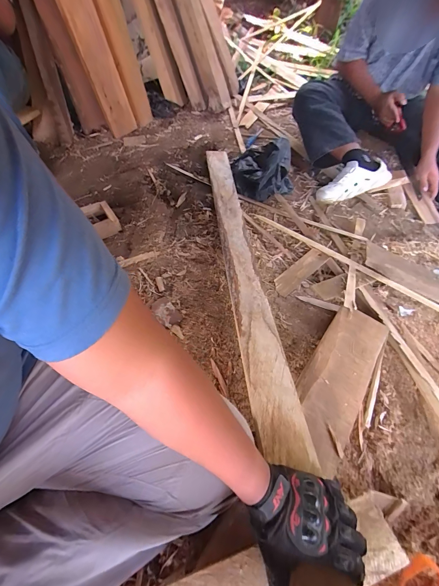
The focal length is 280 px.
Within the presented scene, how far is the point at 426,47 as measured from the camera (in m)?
0.96

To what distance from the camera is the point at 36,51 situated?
1.10 metres

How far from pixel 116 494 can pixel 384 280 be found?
765 mm

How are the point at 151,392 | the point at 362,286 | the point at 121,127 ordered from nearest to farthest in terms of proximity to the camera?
the point at 151,392 < the point at 362,286 < the point at 121,127

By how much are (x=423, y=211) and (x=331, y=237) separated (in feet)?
1.62

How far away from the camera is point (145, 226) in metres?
0.92

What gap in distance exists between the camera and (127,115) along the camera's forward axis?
4.156 ft

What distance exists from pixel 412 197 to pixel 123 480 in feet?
4.20

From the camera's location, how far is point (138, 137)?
1.27 m

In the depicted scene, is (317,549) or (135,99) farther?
(135,99)

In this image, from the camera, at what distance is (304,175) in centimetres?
112.1

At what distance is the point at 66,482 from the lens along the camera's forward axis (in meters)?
0.37

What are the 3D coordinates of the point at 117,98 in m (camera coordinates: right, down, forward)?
(-0.456, -0.866, 1.230)

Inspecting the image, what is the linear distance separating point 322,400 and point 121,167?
44.24 inches

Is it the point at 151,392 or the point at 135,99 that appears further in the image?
the point at 135,99

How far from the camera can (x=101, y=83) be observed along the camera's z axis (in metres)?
1.17

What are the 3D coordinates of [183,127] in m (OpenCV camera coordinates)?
(-0.177, -0.813, 1.357)

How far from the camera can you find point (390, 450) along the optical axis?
0.55 meters

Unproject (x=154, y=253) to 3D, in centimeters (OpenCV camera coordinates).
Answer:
(-19.8, -11.9, 83.6)

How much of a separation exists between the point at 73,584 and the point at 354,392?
53.5 cm

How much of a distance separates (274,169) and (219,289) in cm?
47.9

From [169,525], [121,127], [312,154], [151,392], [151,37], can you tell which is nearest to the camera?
[151,392]

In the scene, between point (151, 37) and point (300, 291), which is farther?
point (151, 37)
